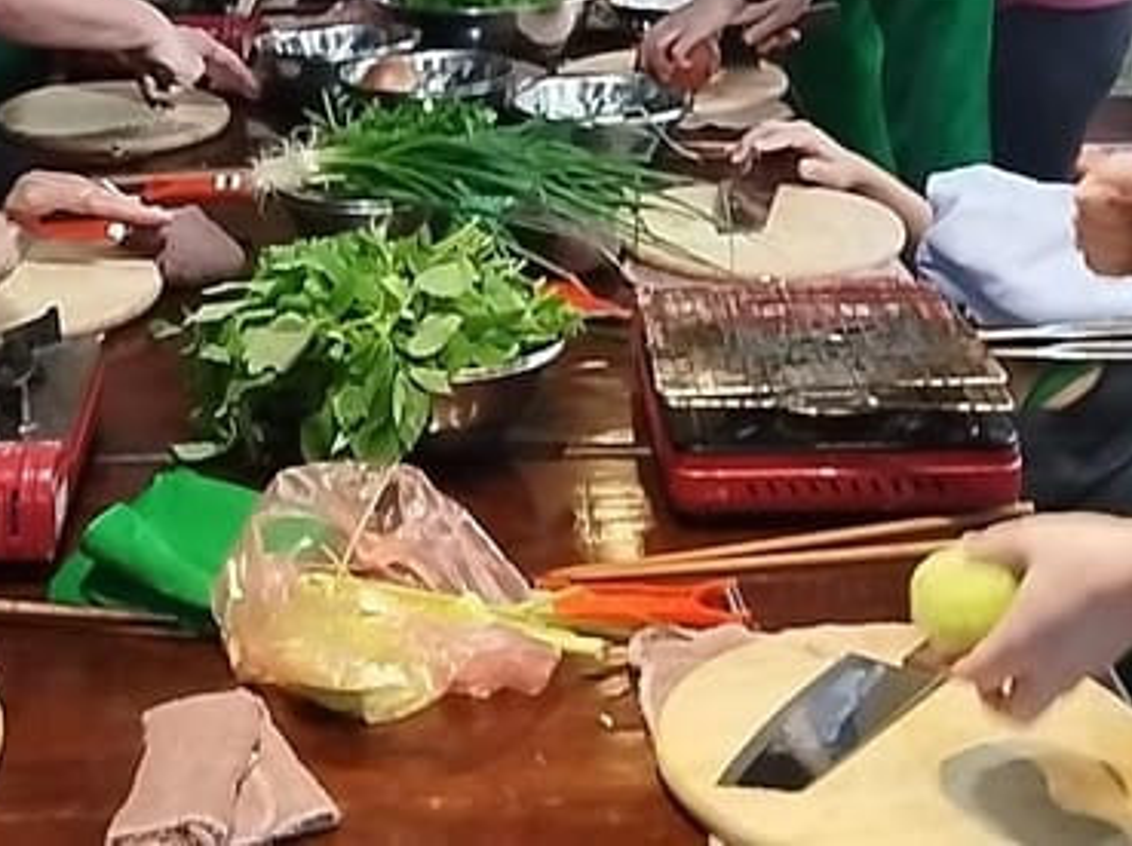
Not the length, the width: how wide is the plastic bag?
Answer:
21 centimeters.
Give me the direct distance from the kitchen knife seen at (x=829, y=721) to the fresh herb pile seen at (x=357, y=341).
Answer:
49 centimeters.
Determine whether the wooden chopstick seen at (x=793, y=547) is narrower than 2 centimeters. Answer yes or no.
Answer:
Yes.
